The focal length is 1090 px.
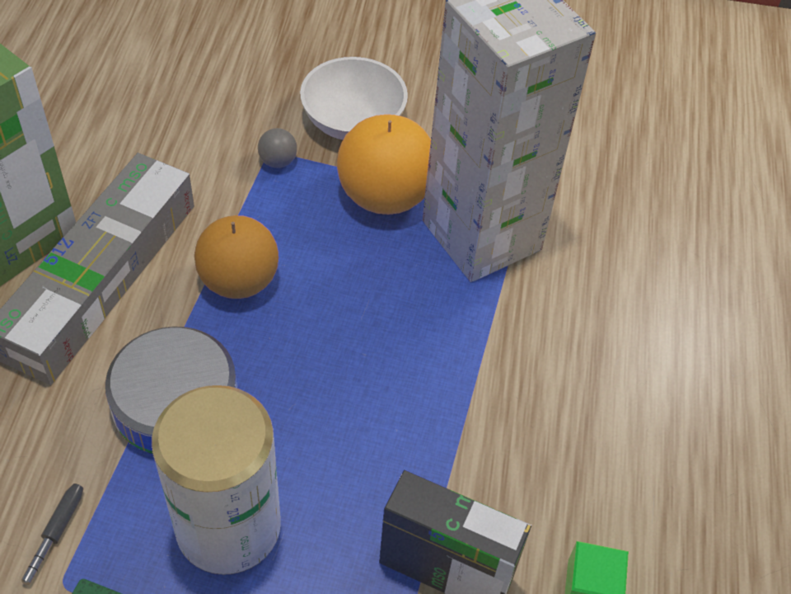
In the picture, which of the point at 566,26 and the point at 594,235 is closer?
the point at 566,26

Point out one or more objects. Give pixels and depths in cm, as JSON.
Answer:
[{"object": "can", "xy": [161, 377], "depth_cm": 71.8}]

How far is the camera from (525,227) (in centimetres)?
80.2

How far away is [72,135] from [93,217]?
0.433 ft

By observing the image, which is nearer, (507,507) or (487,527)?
(487,527)

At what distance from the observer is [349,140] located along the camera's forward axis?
32.25 inches

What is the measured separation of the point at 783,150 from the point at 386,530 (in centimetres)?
50.4

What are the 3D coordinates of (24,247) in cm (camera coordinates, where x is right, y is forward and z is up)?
(-26.9, 79.3, 3.6)

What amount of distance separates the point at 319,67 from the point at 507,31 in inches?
10.89

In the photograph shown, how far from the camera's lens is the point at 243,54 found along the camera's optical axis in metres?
0.958

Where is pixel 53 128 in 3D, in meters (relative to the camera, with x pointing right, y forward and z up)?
(-0.279, 0.895, 0.138)

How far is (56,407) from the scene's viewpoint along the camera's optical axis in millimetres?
741

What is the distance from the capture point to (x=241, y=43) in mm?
966

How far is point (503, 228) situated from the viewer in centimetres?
78.8

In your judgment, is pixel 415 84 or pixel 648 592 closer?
pixel 648 592

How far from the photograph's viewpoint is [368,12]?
0.999 m

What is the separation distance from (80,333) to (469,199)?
0.939 feet

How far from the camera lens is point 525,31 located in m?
0.668
